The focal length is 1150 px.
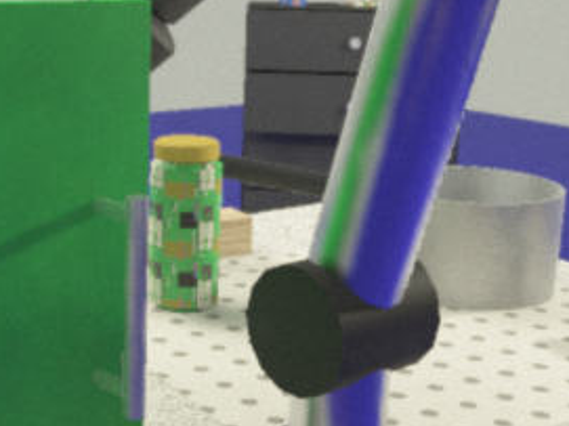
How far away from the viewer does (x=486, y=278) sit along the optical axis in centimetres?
102.2

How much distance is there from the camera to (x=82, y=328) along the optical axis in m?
0.559

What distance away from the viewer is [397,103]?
55.5 centimetres

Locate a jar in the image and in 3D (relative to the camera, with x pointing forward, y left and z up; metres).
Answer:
(185, 223), at (0.956, 0.082, -0.009)

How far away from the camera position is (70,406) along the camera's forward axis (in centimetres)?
56.3

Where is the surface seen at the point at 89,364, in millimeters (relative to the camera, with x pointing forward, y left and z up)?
(566, 96, -74)

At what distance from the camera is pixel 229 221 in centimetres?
115.3

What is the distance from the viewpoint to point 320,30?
2.792m

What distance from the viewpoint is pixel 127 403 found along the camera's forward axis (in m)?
0.546

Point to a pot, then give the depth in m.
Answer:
[465,236], 1.013 m

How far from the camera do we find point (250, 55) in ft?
9.219
